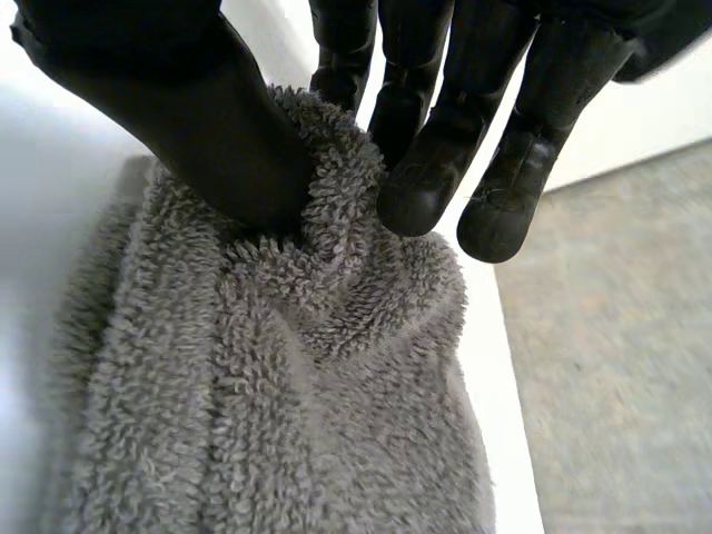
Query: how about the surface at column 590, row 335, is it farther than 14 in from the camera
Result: Yes.
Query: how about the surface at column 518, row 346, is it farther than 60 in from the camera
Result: No.
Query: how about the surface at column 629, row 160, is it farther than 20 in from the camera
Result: Yes.
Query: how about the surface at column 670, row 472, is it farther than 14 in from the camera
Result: Yes.
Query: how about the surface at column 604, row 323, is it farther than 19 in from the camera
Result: Yes.
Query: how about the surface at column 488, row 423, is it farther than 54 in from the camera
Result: No.
